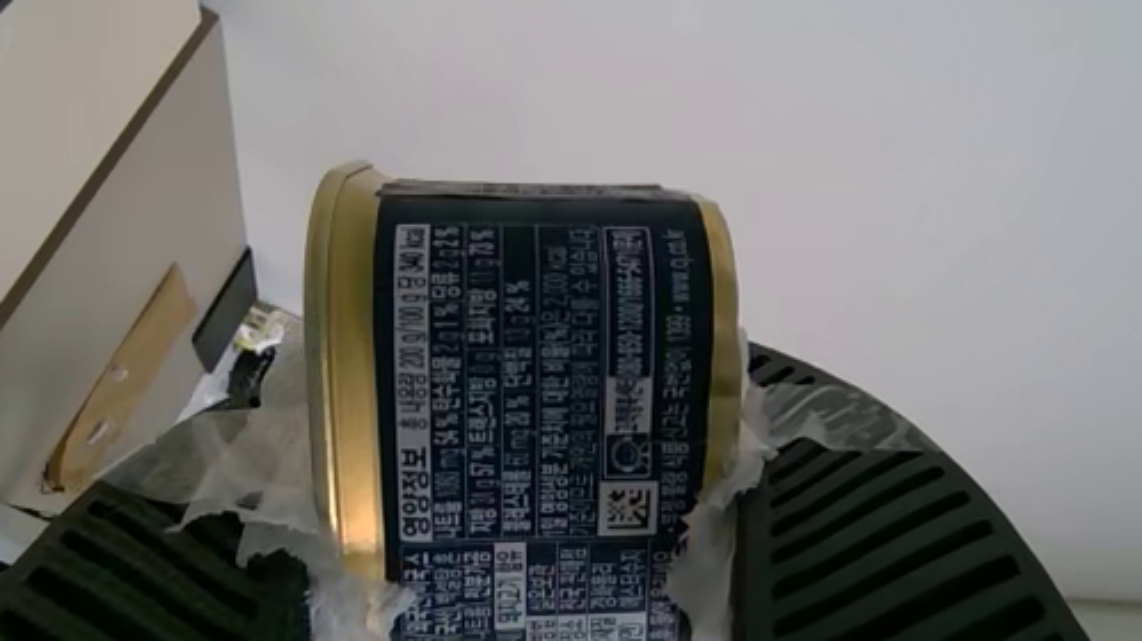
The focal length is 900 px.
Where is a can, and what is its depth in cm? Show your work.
Location: (520, 346)
Endpoints: (329, 522), (690, 503)
Size in the image = √((690 − 329)² + (522 − 503)²) = 361 px
Physical size ≈ 4.0 cm
Depth = focal length × physical size / size in the image = 900 × 4.0 / 361 = 10.0 cm
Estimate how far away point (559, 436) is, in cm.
9.8
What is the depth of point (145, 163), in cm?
83.7
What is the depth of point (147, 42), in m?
0.802
